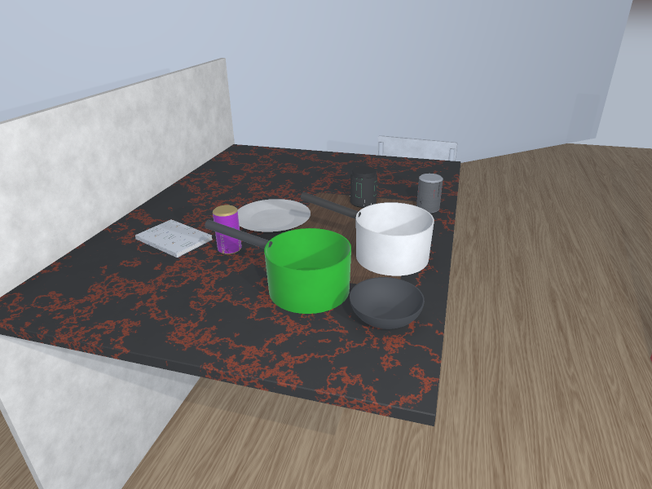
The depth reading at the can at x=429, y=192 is 1.48m.
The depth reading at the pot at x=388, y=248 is 1.15m.
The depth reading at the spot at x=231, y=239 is 1.27m.
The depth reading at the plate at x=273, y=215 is 1.50m.
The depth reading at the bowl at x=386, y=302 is 1.08m.
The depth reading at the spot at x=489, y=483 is 1.69m.
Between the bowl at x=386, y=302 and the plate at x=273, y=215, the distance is 0.57m.
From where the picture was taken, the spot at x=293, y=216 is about 1.49m away.
